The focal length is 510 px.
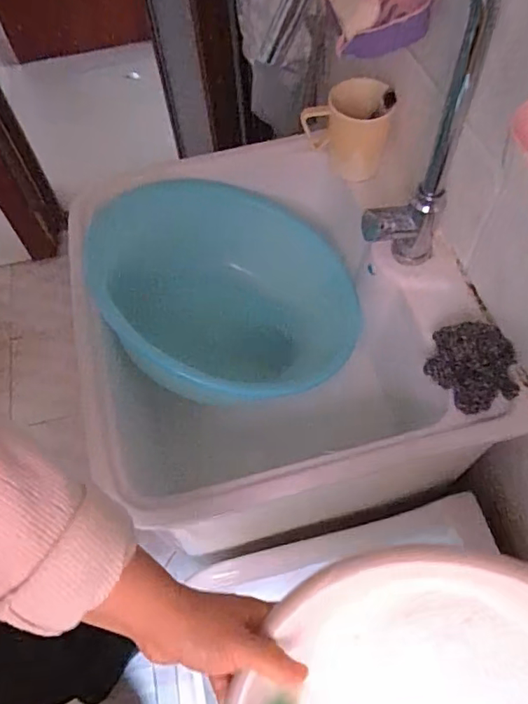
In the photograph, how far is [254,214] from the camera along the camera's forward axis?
755 millimetres

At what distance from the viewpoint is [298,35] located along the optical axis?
2.881 ft

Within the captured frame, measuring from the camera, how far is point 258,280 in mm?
816

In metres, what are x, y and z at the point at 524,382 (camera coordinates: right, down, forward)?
(0.282, 0.033, 0.554)

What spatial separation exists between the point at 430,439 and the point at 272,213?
1.329 ft

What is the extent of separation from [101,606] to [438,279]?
0.515 m

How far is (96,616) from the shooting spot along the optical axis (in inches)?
13.30

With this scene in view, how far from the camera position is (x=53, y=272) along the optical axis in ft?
5.325

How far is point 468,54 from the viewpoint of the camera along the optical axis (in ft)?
1.456

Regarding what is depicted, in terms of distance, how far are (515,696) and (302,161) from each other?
673 mm

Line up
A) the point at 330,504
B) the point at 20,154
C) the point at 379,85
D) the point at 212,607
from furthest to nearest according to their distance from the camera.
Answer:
the point at 20,154 > the point at 330,504 > the point at 379,85 > the point at 212,607

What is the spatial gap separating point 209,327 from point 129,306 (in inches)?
5.30

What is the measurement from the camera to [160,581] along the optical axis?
1.171ft

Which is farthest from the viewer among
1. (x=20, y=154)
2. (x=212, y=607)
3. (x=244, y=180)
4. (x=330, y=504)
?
(x=20, y=154)

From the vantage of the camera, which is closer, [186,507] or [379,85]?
[186,507]

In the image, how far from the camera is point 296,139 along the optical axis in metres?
0.761

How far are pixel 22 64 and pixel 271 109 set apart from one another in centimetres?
179.6

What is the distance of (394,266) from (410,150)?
0.546 ft

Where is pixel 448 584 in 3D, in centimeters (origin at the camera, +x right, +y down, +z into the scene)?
(15.9, 20.1, 44.1)

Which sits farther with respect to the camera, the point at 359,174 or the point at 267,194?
the point at 267,194

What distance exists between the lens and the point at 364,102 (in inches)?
25.39

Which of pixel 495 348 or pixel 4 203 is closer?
pixel 495 348

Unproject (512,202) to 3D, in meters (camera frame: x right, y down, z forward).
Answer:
(0.252, -0.152, 0.519)
